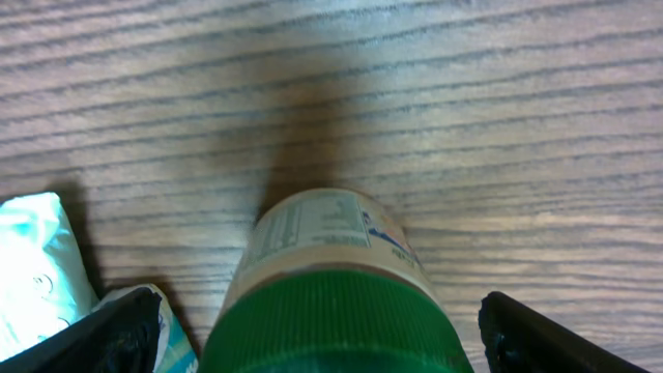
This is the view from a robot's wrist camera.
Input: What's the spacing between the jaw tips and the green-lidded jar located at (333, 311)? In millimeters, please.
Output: ~29mm
